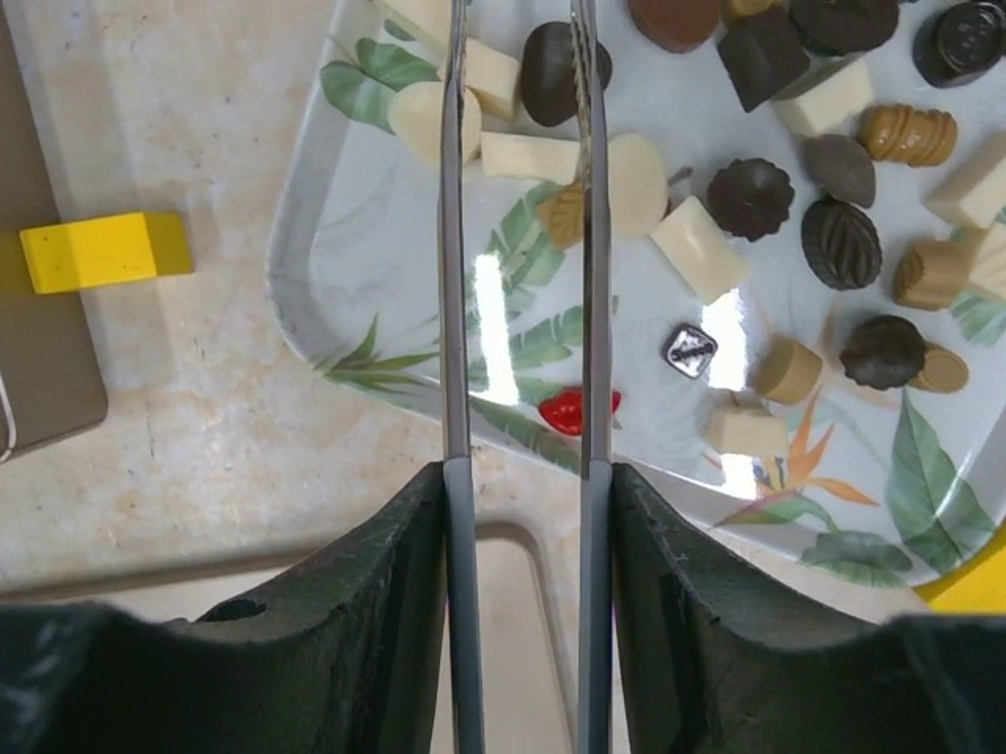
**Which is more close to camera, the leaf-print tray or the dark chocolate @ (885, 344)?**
It's the dark chocolate.

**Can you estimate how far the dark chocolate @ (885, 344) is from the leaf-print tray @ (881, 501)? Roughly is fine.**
Around 76 mm, point to point.

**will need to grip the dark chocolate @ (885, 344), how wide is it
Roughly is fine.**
That'd be about 29 mm.

